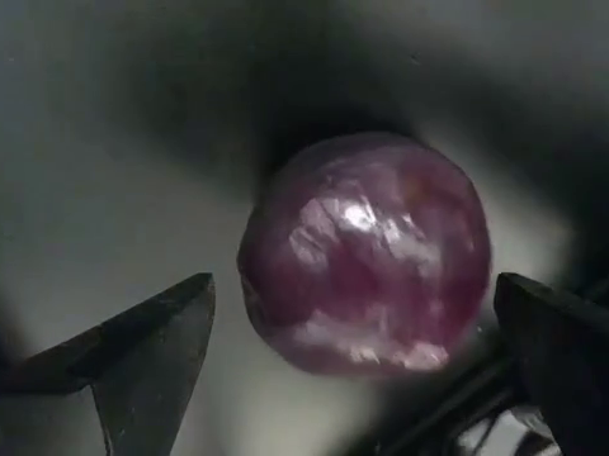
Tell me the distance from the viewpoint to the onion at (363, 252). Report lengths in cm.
Approximately 9.1 cm.
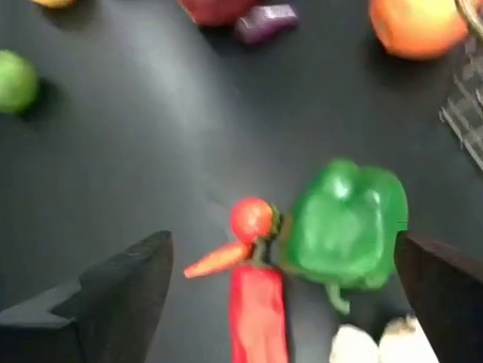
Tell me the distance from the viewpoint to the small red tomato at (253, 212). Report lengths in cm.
Approximately 24.6 cm.
